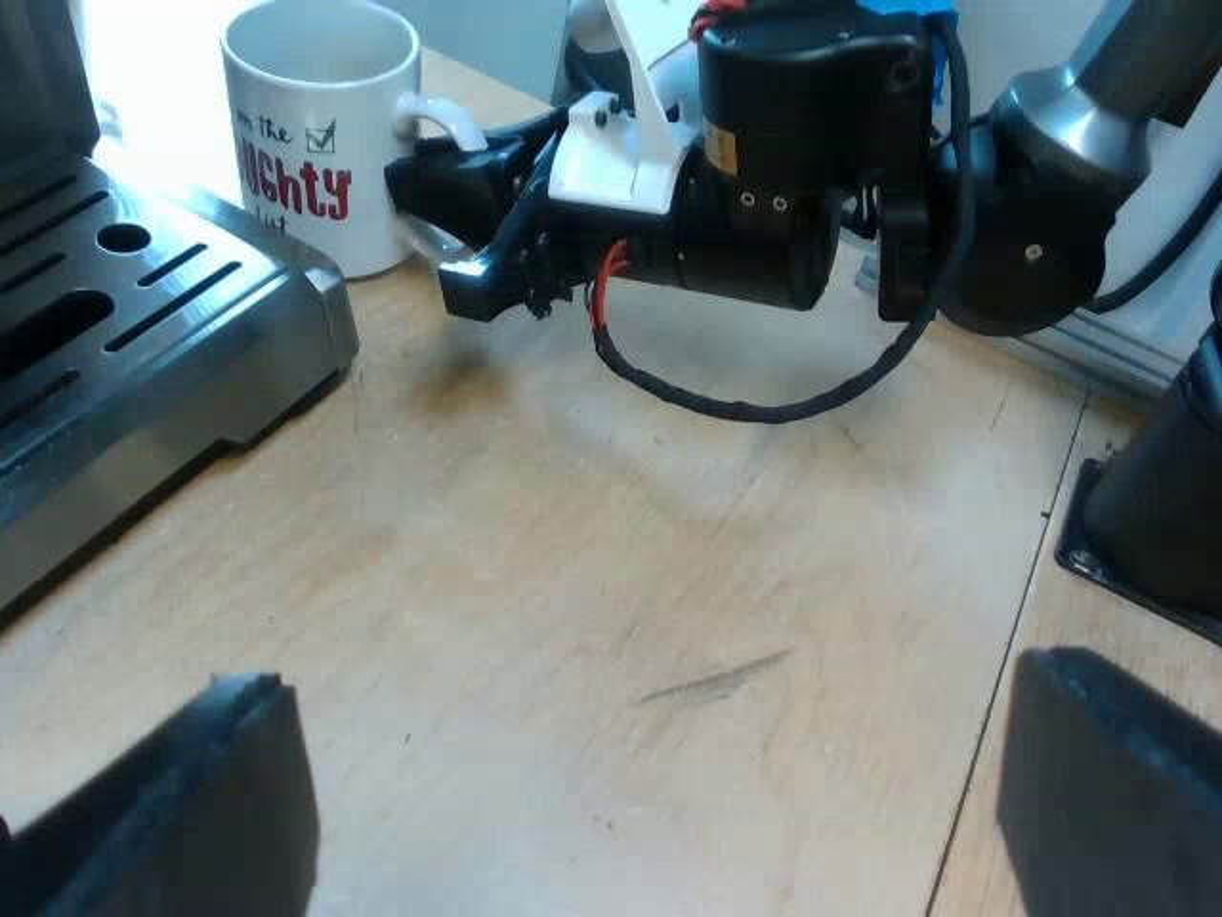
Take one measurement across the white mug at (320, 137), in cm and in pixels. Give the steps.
Actual span ≈ 10.4 cm
Edge pixels: (235, 150), (470, 116)
Span in the image = sqrt((470 - 235)^2 + (150 - 116)^2) = 237 px
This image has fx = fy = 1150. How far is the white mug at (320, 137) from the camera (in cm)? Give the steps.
Depth = focal length * actual span / span in the image = 1150 * 10.4 / 237 = 50.5 cm
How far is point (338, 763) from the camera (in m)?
0.368
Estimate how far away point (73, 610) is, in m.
0.385
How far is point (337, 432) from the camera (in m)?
0.465
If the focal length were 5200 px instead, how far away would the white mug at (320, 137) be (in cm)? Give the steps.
Depth = focal length * actual span / span in the image = 5200 * 10.4 / 237 = 228.2 cm
